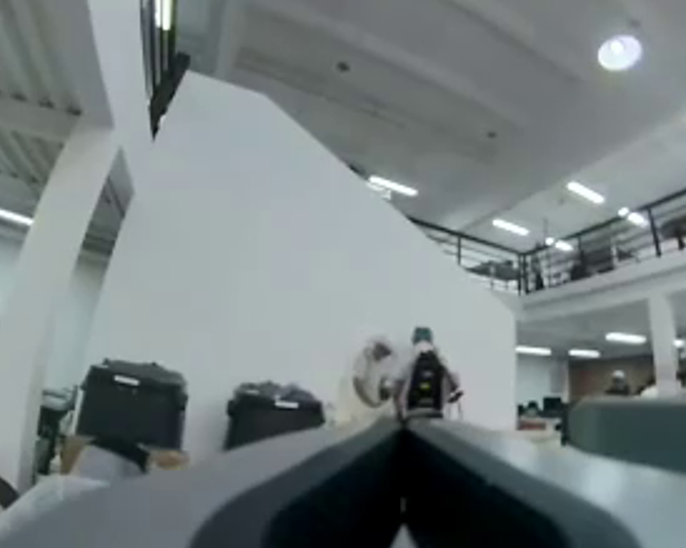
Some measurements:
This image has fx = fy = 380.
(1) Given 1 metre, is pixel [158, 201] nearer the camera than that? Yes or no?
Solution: No.
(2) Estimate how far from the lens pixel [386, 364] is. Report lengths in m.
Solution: 3.348 metres.
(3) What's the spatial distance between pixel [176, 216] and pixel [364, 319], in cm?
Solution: 179.5 centimetres.
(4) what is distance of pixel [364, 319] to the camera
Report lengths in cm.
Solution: 335.2 centimetres.
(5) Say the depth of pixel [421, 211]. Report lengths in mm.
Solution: 9966 millimetres.
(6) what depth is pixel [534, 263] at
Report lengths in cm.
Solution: 649.4 centimetres.
